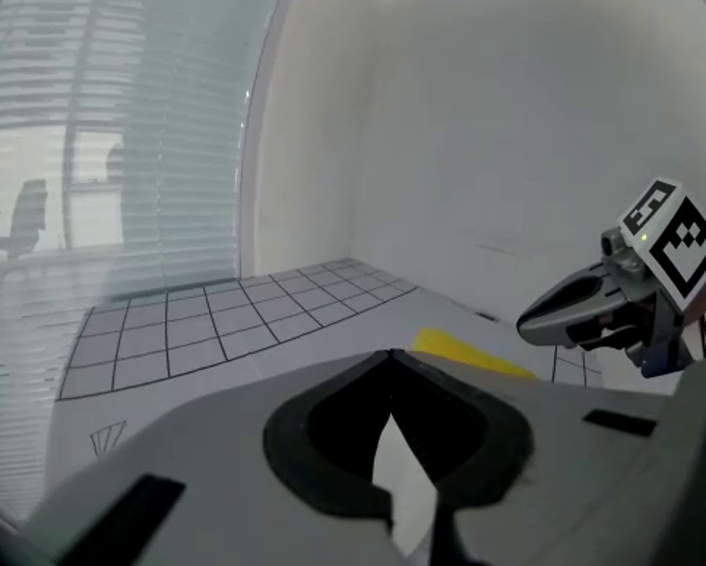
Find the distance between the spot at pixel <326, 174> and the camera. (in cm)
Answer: Approximately 47.9 cm.
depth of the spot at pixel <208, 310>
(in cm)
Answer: That's 32.4 cm.
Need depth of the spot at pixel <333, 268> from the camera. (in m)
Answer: The camera is 0.545 m from the spot at pixel <333, 268>.
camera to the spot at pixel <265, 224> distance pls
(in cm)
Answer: I'd estimate 43.3 cm.
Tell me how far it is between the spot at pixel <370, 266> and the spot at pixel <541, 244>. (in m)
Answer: Straight line: 0.395 m.
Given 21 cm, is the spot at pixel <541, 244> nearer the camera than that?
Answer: no
